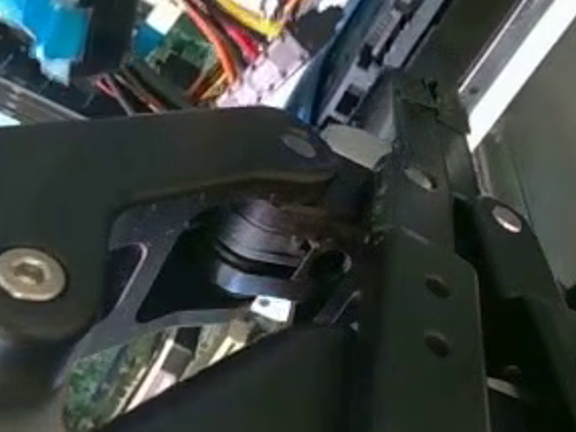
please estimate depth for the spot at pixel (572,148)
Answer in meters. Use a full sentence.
The range from the camera to the spot at pixel (572,148) is 0.250 m.
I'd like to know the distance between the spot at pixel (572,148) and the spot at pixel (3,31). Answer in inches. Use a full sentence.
The Euclidean distance from the spot at pixel (572,148) to the spot at pixel (3,31) measures 8.4 in.
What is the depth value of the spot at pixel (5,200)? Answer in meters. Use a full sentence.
Seen from the camera, the spot at pixel (5,200) lies at a depth of 0.079 m.
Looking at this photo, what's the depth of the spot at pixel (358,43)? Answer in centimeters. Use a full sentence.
Seen from the camera, the spot at pixel (358,43) lies at a depth of 16.4 cm.
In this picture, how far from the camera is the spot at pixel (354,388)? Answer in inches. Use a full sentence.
From the viewpoint of this photo, the spot at pixel (354,388) is 3.0 in away.
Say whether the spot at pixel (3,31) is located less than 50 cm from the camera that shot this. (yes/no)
yes
